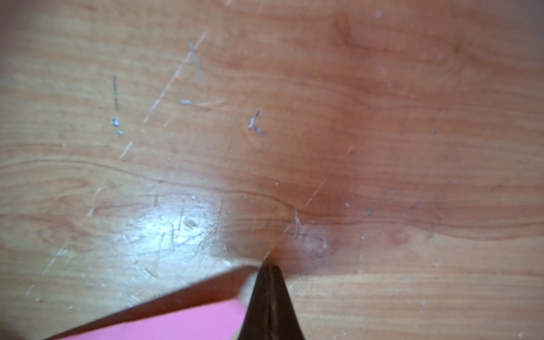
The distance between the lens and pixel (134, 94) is 7.3 centimetres.
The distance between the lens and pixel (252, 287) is 10.2 centimetres.
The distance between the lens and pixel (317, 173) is 8.4 centimetres.
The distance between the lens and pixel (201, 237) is 9.2 centimetres.
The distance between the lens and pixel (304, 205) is 8.8 centimetres.
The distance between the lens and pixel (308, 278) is 10.1 centimetres.
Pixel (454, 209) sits 9.0 centimetres from the camera.
